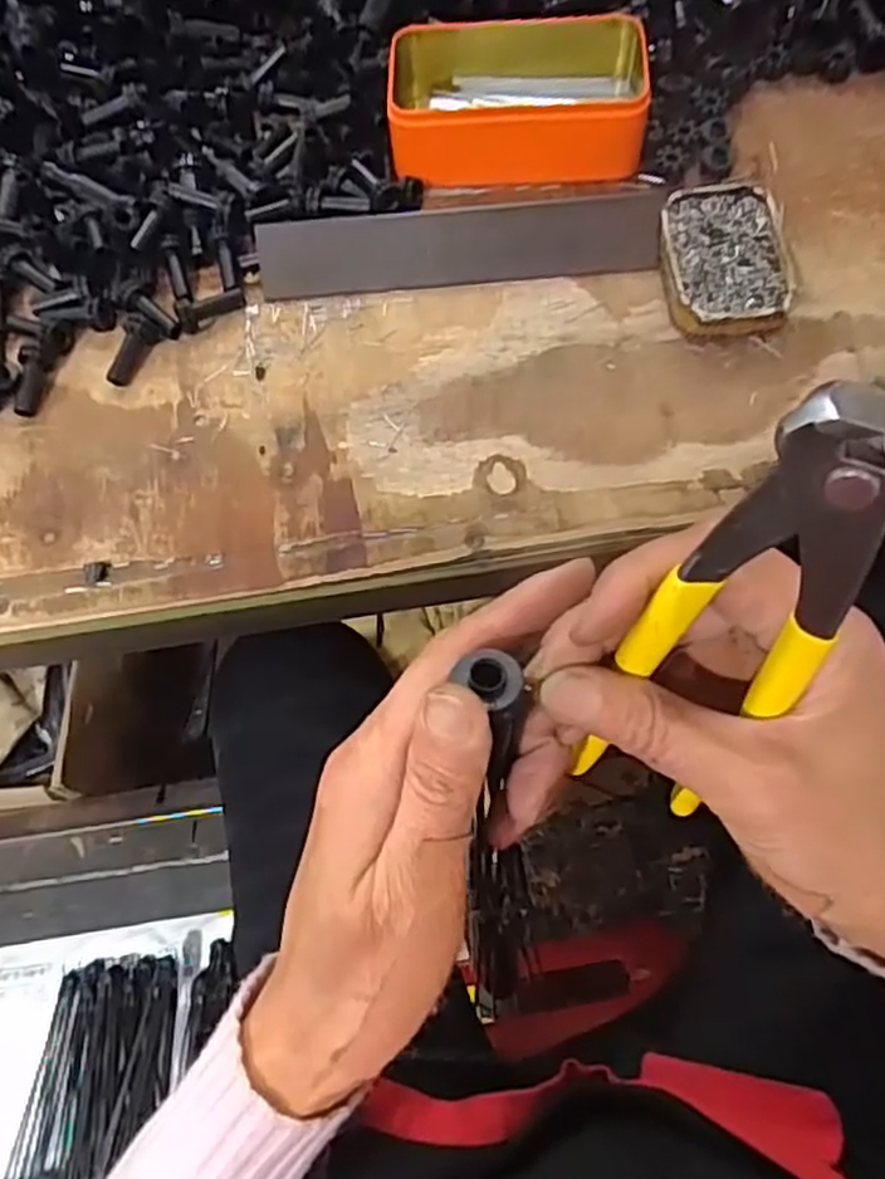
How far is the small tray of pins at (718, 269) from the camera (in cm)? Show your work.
Edge pixels: (726, 182), (726, 336)
Actual size ≈ 8.2 cm
Size in pixels = 336 - 182 = 154 px
Focal length ≈ 850 px
Depth = focal length · actual size / size in pixels = 850 · 8.2 / 154 = 45.3 cm
